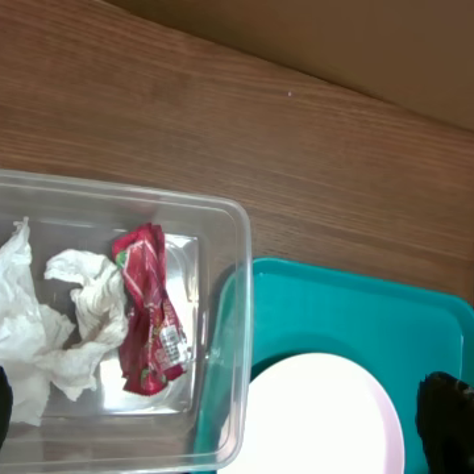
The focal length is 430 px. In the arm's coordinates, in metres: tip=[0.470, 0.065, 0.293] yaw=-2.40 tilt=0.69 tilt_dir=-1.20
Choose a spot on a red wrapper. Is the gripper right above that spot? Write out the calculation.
Red wrapper: at (154, 348)
Going straight down, the gripper lands at: (123, 334)
Offset right in the image ≈ 0.026 m
Offset up in the image ≈ -0.012 m
Image right, in the arm's axes = (cos(yaw), sin(yaw)) = (cos(-2.40), sin(-2.40)) = (-0.737, -0.675)
Image up, in the arm's axes = (-sin(yaw), cos(yaw)) = (0.675, -0.737)
Move = offset right * image right + offset up * image up = 0.026 * (-0.737, -0.675) + (-0.012) * (0.675, -0.737) = (-0.027, -0.009) m
Goal = tip + move = (0.470, 0.065) + (-0.027, -0.009) = (0.443, 0.056) m
Distance to move = sqrt((-0.027)^2 + (-0.009)^2) = 0.028 m
Lined up (within 0.02 m)? 0.028 >= 0.02, so no
